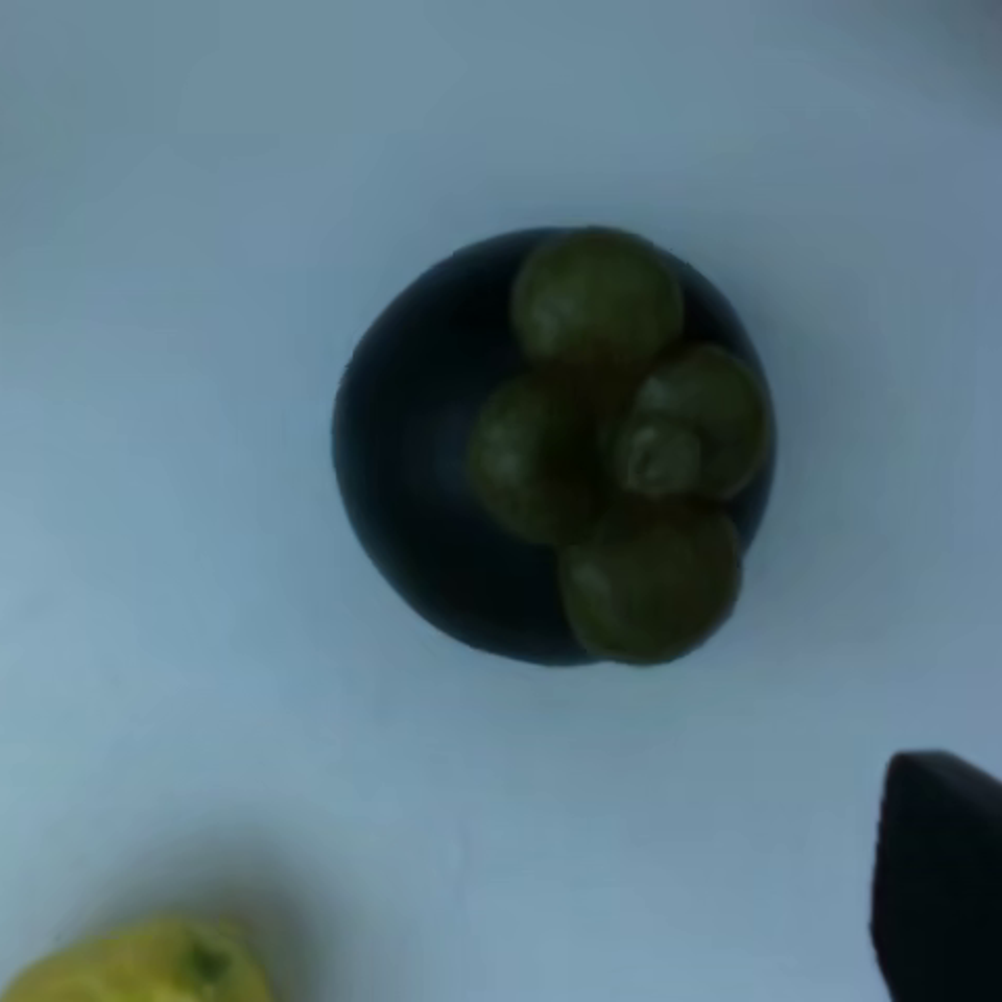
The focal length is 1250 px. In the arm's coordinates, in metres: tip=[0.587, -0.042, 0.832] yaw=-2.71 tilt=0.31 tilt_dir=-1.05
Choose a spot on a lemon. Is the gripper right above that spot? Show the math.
Lemon: pixel (165, 959)
Where the gripper would land: (394, 629)
Error right in the image ≈ -0.037 m
Error up in the image ≈ -0.048 m
Image right, in the arm's axes = (cos(yaw), sin(yaw)) = (cos(-2.71), sin(-2.71)) = (-0.908, -0.418)
Image up, in the arm's axes = (-sin(yaw), cos(yaw)) = (0.418, -0.908)
Move = error right × image right + error up × image up = -0.037 × (-0.908, -0.418) + (-0.048) × (0.418, -0.908) = (0.014, 0.059) m
New position = tip + move = (0.587, -0.042) + (0.014, 0.059) = (0.601, 0.017) m
Distance to move = √(0.014² + 0.059²) = 0.061 m
Lined up (within 0.02 m)? 0.061 ≥ 0.02, so no
